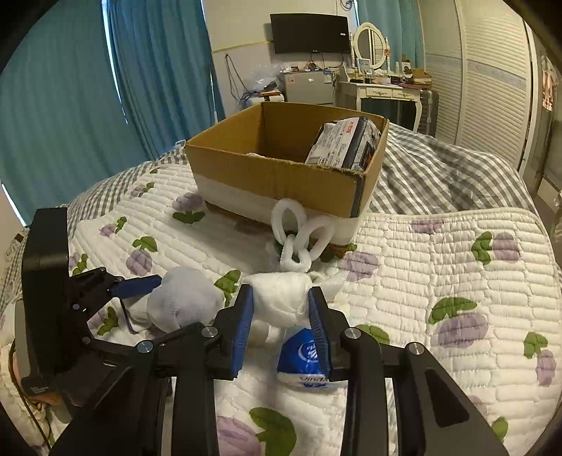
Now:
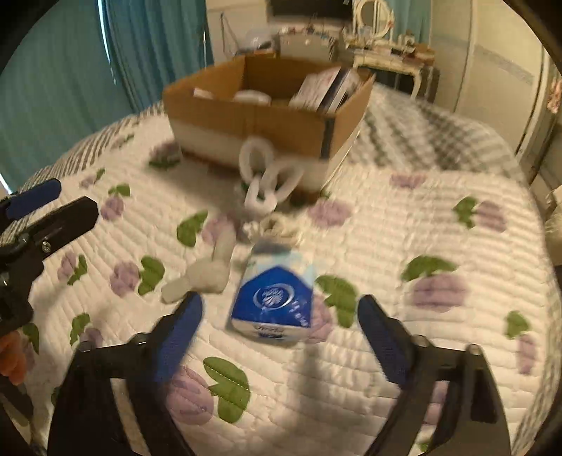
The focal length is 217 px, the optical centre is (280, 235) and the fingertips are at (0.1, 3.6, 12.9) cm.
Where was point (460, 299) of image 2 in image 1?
[482, 333]
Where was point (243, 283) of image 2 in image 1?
[285, 339]
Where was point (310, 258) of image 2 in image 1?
[345, 310]
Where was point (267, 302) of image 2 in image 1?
[312, 355]
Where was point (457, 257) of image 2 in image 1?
[477, 294]
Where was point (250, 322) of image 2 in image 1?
[296, 374]
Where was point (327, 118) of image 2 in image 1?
[358, 178]
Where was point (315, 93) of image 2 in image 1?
[337, 145]
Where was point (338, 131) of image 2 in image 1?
[366, 187]
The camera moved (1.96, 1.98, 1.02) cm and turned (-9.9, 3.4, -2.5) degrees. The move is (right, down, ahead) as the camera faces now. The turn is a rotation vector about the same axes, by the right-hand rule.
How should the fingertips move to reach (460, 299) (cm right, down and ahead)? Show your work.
In image 1: (482, 333)
Lens distortion: too large to triangulate
Depth ≈ 12.9 cm
Right of the camera ≈ 15.1 cm
Down from the camera ≈ 5.4 cm
Offset = (right, down, depth) - fingertips = (15.1, 5.4, 12.9) - (0.1, 3.6, 12.9) = (15.0, 1.8, 0.0) cm
Between the fingers? no
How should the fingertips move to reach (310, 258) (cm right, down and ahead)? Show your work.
In image 1: (345, 310)
Lens distortion: too large to triangulate
Depth ≈ 18.9 cm
Right of the camera = (x - centre x) · depth / focal length = (310 - 280) · 18.9 / 217 = 2.6 cm
Down from the camera = (y - centre y) · depth / focal length = (258 - 235) · 18.9 / 217 = 2.0 cm
Offset = (right, down, depth) - fingertips = (2.6, 2.0, 18.9) - (0.1, 3.6, 12.9) = (2.5, -1.6, 6.0) cm
Between the fingers? no
